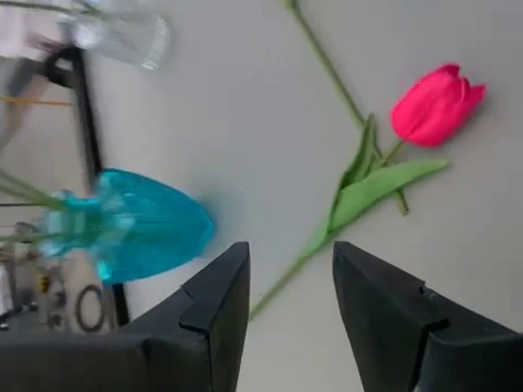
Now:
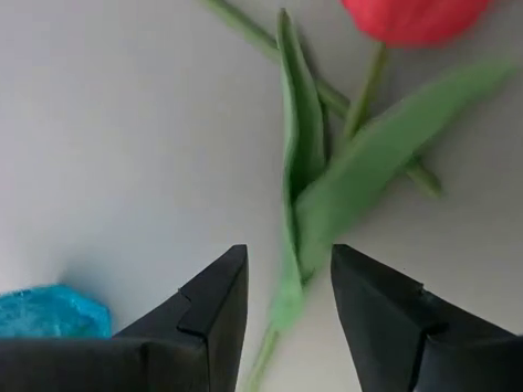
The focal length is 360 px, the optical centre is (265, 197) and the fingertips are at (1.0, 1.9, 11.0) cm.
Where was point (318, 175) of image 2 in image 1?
[357, 181]
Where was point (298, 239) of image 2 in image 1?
[335, 207]
